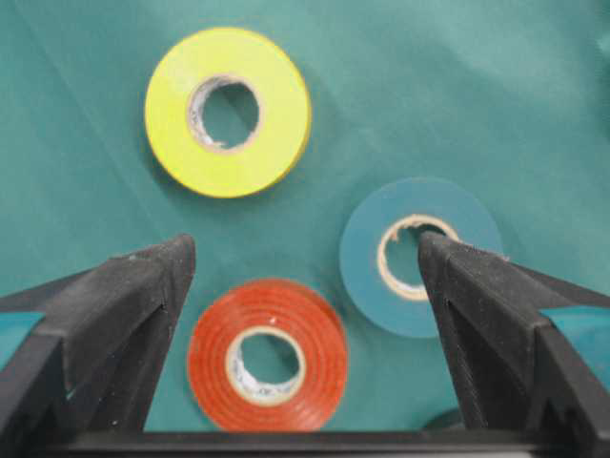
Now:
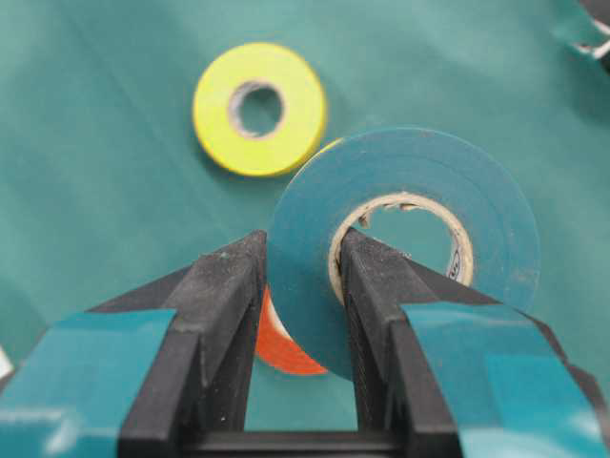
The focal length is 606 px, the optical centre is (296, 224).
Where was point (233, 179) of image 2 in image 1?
[192, 200]
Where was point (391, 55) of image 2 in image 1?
[396, 56]
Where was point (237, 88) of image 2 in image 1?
[201, 84]
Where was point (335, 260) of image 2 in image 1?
moved
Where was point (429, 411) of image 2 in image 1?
on the gripper
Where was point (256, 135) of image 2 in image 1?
[223, 146]
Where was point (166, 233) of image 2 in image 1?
[104, 256]
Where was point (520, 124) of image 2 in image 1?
[548, 153]
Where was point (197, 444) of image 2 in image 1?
on the gripper
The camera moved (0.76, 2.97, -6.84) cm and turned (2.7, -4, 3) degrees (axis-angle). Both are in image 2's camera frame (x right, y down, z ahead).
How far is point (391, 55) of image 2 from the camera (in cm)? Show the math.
Match in image 1: (396, 56)
Lens distortion: small
Corrected for the turn = (396, 56) rotated by (-2.7, 4, -3) degrees = (430, 78)
Parallax in x = 430 - 391 = 39 px
Pixels from centre = 430 - 296 = 134 px
Depth = (focal length * move right - pixels from centre * move ahead) / parallax = (606 * 0.76 - 134 * (-6.84)) / 39 = (460.56 - (-916.56)) / 39 = 1377.12 / 39 = 35.3 cm
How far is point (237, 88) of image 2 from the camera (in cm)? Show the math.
Match in image 1: (201, 84)
Lens distortion: small
Corrected for the turn = (201, 84) rotated by (-2.7, 4, -3) degrees = (238, 119)
Parallax in y = 119 - 88 = 31 px
Pixels from centre = 119 - 224 = -105 px
Depth = (focal length * move down - pixels from centre * move ahead) / parallax = (606 * 2.97 - (-105) * (-6.84)) / 31 = (1799.82 - 718.2) / 31 = 1081.62 / 31 = 34.9 cm
